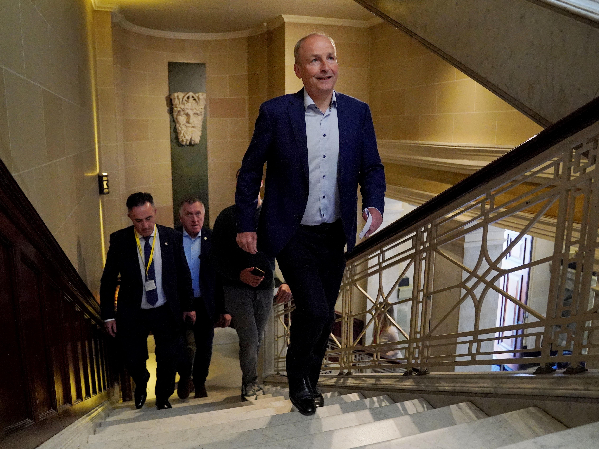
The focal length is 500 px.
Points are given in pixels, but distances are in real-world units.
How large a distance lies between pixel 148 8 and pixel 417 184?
434 cm

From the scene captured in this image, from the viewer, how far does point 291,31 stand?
718cm

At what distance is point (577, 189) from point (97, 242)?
441 centimetres

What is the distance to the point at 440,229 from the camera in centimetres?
624

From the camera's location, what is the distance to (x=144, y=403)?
366cm

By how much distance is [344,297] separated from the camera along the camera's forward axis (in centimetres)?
335

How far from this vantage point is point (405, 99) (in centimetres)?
701

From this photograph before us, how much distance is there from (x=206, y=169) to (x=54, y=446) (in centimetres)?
700

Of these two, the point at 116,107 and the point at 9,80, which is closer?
the point at 9,80

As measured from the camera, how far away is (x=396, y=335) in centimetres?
584

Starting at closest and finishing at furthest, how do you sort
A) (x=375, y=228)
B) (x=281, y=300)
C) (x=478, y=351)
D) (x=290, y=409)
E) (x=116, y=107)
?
(x=375, y=228)
(x=478, y=351)
(x=290, y=409)
(x=281, y=300)
(x=116, y=107)

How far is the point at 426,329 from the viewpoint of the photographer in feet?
8.62

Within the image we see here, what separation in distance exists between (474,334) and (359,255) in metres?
0.93

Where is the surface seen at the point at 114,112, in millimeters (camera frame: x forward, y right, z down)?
(6776, -2522, -1533)

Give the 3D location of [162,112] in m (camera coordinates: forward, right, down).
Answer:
(8.17, -2.25, -1.84)

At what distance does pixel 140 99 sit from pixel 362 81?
3518mm

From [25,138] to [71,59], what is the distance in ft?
6.30

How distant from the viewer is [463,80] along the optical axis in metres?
5.97

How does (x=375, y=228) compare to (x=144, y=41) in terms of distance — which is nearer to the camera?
(x=375, y=228)

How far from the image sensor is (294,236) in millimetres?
1987

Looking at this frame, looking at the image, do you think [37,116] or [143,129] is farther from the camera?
[143,129]

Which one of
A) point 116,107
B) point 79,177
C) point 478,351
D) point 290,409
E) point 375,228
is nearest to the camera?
point 375,228

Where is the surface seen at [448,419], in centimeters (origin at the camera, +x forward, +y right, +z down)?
(196, 58, 76)
